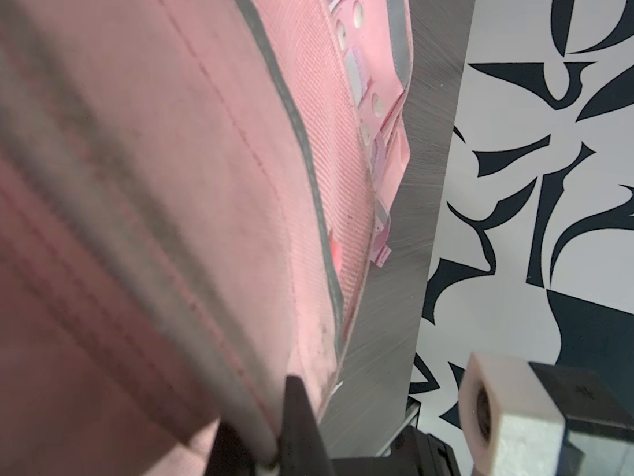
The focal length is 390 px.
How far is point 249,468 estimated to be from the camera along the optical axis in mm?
74

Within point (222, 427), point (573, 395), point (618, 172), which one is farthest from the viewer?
point (618, 172)

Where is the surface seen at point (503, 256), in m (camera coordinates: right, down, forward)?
(0.298, 0.022, 0.700)

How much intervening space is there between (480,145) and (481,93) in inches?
3.24

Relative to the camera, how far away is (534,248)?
677 millimetres

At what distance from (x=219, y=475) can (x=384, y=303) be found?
1.655ft

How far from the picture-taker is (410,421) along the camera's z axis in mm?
764

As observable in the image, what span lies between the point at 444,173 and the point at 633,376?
14.00 inches

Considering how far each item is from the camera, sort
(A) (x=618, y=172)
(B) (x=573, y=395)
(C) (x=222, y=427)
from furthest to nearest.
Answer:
(A) (x=618, y=172)
(B) (x=573, y=395)
(C) (x=222, y=427)

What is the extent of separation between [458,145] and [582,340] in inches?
12.83

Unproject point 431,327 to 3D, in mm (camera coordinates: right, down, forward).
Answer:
(199, 144, 769)

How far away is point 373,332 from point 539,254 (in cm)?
31.5

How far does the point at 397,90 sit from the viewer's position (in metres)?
0.33

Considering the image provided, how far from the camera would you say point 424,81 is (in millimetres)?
532

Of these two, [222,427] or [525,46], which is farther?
[525,46]

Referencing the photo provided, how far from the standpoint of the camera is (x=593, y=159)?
2.065 ft

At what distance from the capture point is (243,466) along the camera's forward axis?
0.07m

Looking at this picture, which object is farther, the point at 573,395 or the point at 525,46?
the point at 525,46

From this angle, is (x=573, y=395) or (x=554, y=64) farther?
(x=554, y=64)

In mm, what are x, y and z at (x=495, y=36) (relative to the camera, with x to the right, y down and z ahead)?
(295, -320, 667)

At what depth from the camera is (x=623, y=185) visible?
2.019 ft

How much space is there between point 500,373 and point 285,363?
9.6cm

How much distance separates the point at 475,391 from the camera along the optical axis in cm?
16.7
